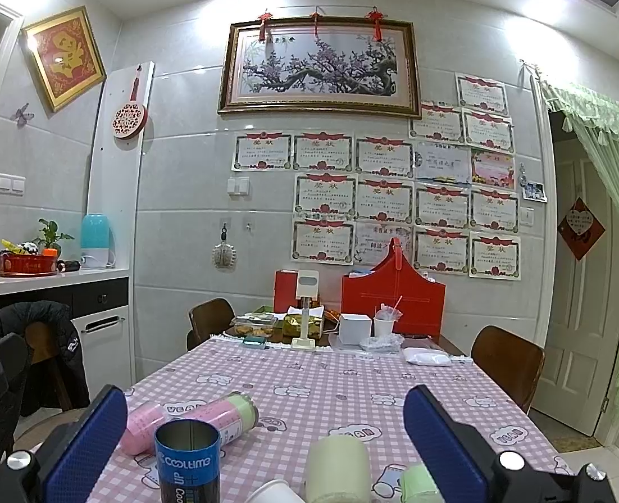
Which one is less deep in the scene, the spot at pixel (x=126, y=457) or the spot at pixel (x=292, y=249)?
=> the spot at pixel (x=126, y=457)
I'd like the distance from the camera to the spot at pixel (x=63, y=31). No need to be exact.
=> 121 cm
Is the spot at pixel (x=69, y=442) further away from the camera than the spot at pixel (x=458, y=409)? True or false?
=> false
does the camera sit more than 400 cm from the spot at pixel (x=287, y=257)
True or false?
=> false
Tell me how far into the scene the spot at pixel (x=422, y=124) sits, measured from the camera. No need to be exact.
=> 151 cm
